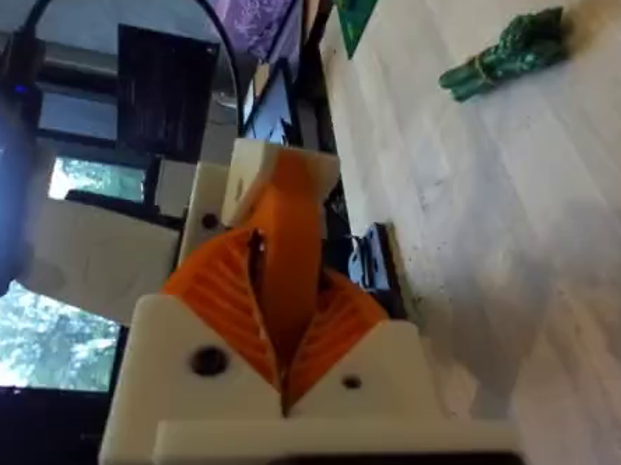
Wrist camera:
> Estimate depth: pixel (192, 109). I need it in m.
2.023 m
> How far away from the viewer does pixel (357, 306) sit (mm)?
173 mm
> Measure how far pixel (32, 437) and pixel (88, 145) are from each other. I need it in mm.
2058 mm
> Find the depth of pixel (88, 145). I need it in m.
3.113 m
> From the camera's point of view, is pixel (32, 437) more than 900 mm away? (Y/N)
Y
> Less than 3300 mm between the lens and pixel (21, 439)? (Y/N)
Y
